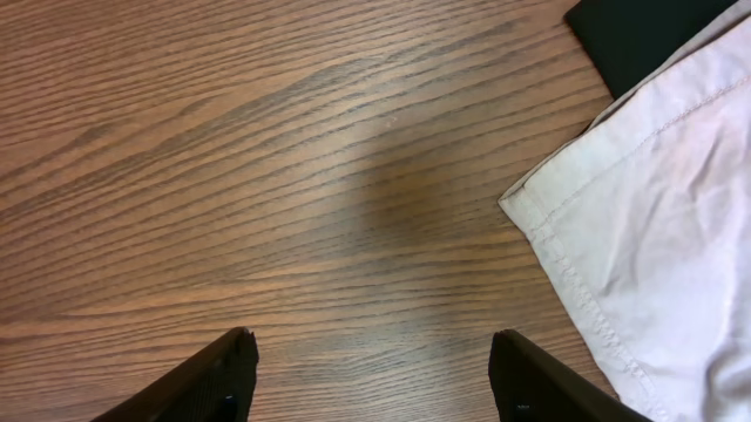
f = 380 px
By how much should the gripper move forward to bring its tips level with the fabric near <629, 211>?

138 millimeters.

How far vertically does the black cloth near <631, 31> sit from the gripper's forward line, in the gripper's own frame?

Up 74 millimeters.

State whether the fabric near <629, 211> appears left or right of the gripper.

Right.

How far left or right should I steer the arm to line up with the black cloth near <631, 31>?

Right 144 millimeters.

What is the depth gap between the gripper fingertips and the black cloth near <631, 31>, along the approach direction only?

162 millimeters.

